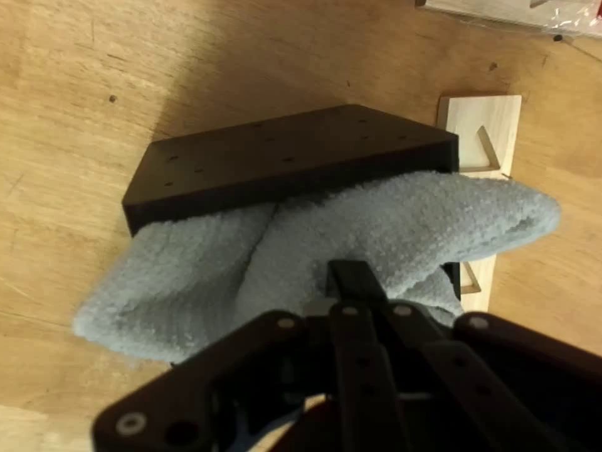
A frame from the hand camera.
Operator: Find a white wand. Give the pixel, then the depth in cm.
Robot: I don't see any white wand in this image.
Operator: Determine whether point x=27, y=168 or the grey-looking towel @ x=190, y=277 is closer to the camera.
Robot: the grey-looking towel @ x=190, y=277
Operator: What's the camera-distance offset of point x=349, y=179 beyond point x=423, y=335, in cm?
Robot: roughly 6 centimeters
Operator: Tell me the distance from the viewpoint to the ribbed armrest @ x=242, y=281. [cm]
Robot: No ribbed armrest in view, so I can't say.
Operator: What distance is there between point x=184, y=50 and point x=427, y=224, in cm?
Robot: roughly 19 centimeters
